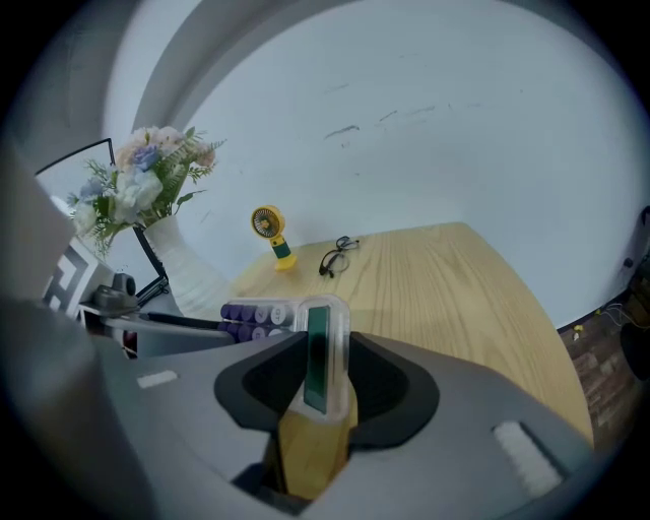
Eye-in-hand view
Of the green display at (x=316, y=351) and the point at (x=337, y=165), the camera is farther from the point at (x=337, y=165).
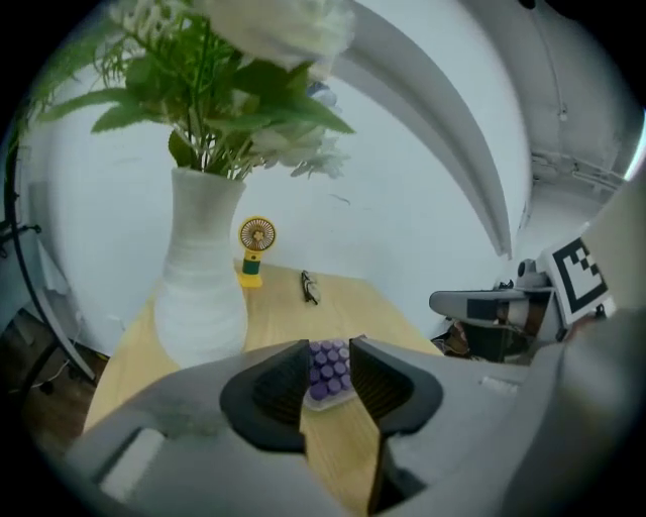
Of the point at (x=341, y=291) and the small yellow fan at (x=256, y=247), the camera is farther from the point at (x=341, y=291).
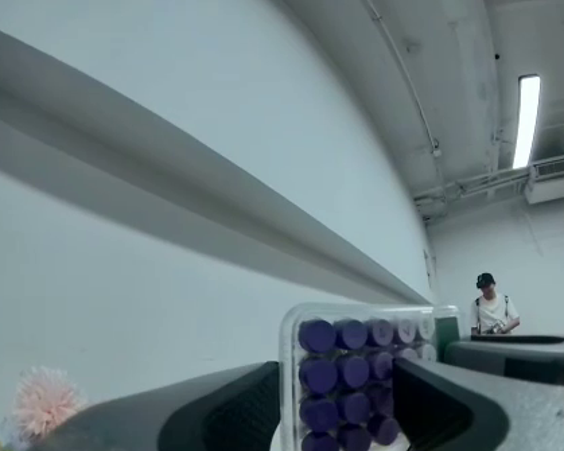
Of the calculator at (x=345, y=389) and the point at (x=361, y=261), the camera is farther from the point at (x=361, y=261).
